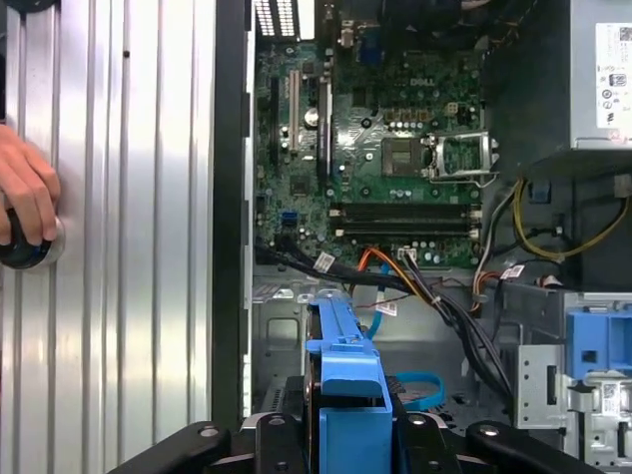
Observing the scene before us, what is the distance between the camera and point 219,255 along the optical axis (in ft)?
0.902

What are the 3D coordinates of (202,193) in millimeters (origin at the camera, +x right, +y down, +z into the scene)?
(-132, -51, 459)

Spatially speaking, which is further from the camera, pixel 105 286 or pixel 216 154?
pixel 105 286

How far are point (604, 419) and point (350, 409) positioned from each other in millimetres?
271

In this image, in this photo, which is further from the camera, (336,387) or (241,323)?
(241,323)

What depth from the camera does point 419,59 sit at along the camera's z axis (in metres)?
0.439

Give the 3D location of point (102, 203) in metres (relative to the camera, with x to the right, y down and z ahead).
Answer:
(-0.249, -0.040, 0.458)

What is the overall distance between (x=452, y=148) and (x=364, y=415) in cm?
37.5

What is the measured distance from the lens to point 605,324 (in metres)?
0.275

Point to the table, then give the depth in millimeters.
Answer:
(128, 247), 456 millimeters

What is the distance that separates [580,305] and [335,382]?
248 mm

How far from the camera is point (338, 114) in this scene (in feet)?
1.437

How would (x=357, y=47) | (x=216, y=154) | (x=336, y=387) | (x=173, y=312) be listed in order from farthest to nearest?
(x=173, y=312) → (x=357, y=47) → (x=216, y=154) → (x=336, y=387)

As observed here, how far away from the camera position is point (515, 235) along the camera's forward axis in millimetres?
406

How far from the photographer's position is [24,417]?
44.4cm

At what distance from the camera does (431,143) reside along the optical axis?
43.2cm

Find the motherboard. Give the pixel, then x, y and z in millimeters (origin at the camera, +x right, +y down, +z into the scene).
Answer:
[396, 148], at (88, -97, 434)

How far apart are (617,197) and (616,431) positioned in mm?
203

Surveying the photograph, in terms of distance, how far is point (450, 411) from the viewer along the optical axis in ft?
1.342
